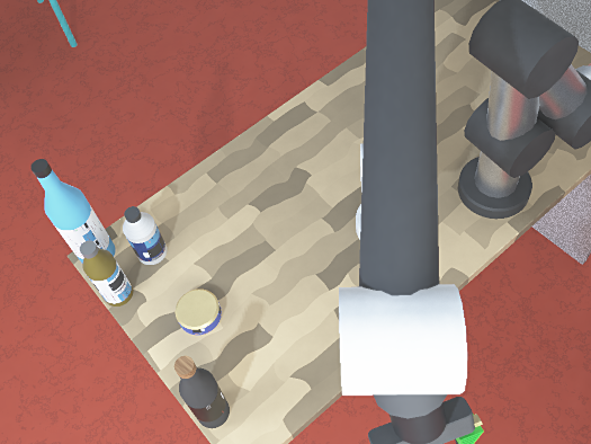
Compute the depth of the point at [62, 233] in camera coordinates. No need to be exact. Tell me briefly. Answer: I'd estimate 1.3 metres.
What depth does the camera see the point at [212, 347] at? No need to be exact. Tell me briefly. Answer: Depth: 1.3 metres.
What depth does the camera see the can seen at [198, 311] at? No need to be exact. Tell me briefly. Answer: That's 1.3 metres.
